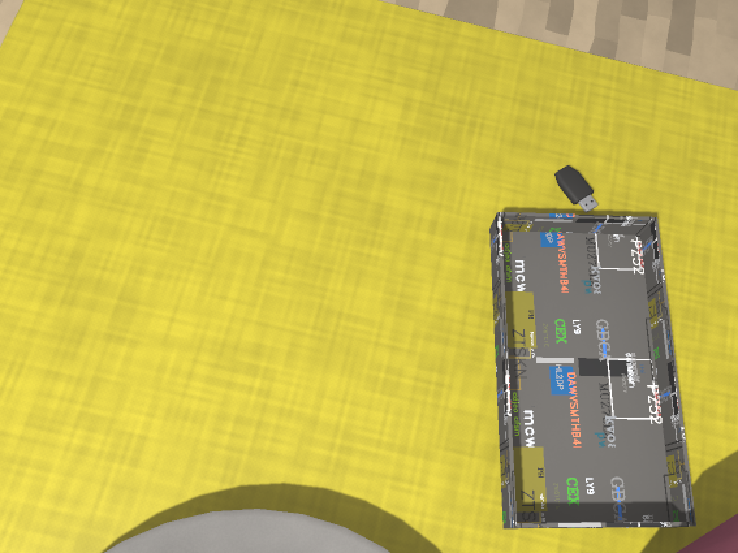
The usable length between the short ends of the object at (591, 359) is 14.2 centimetres.
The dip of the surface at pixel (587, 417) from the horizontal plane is 0°.
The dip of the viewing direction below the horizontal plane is 70°.
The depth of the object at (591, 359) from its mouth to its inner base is 1.8 centimetres.
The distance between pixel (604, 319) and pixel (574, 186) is 7.1 centimetres.
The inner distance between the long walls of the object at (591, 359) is 7.7 centimetres.
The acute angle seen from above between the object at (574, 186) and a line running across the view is 57°.
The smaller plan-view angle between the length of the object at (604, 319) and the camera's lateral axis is 89°.
